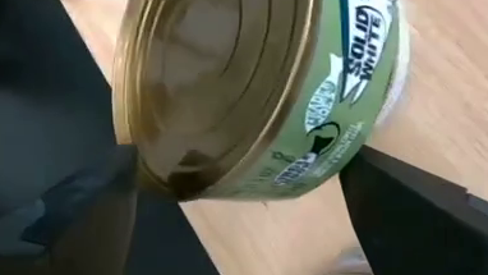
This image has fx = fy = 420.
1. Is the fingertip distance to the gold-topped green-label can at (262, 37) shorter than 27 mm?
No
